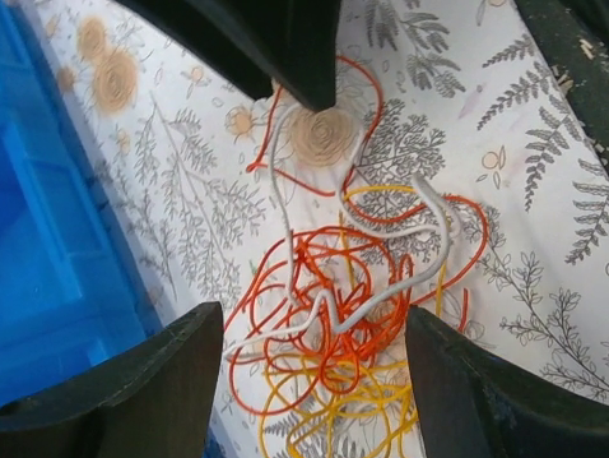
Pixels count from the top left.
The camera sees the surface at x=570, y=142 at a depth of 21.0 centimetres.
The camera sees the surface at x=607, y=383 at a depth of 19.9 centimetres.
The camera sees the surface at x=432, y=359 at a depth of 11.4 centimetres.
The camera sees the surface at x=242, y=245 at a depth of 29.7 centimetres.
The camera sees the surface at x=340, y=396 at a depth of 26.1 centimetres.
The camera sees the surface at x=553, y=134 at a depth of 21.3 centimetres.
